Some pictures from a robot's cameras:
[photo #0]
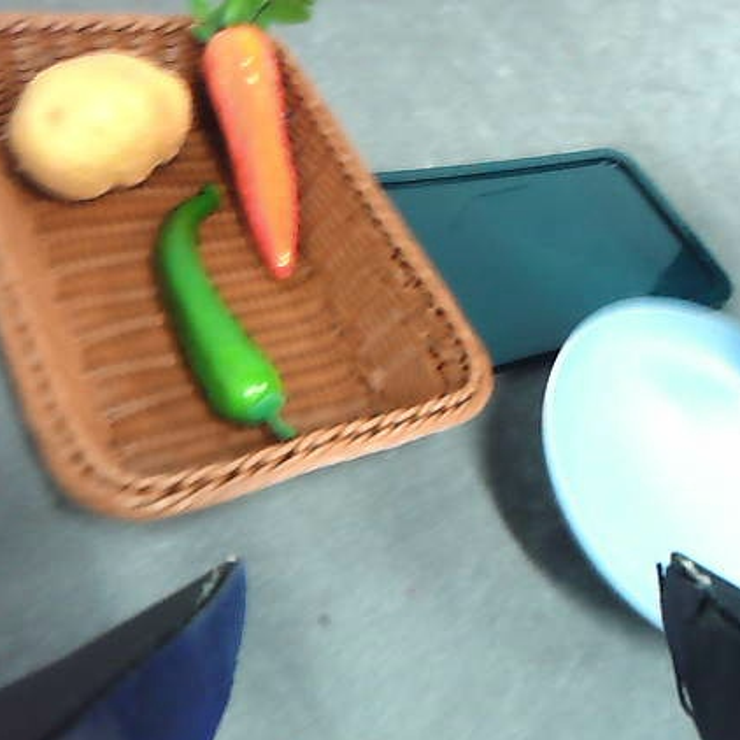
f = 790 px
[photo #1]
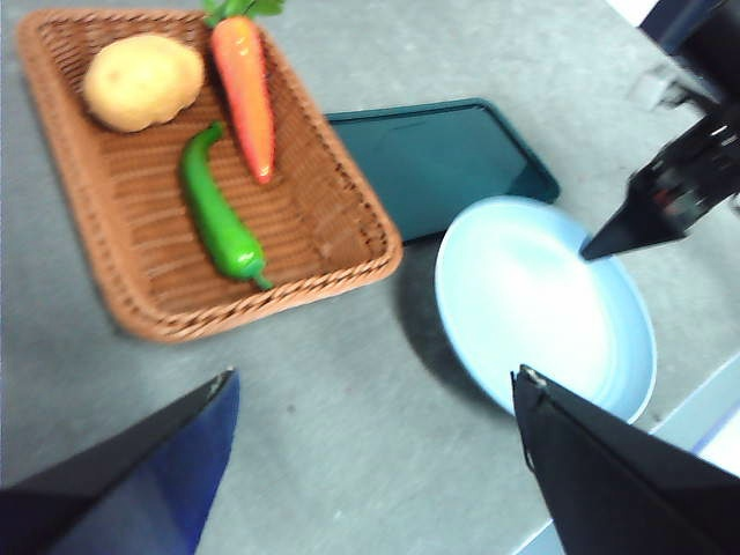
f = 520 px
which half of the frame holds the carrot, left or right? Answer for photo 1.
left

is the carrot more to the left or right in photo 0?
left

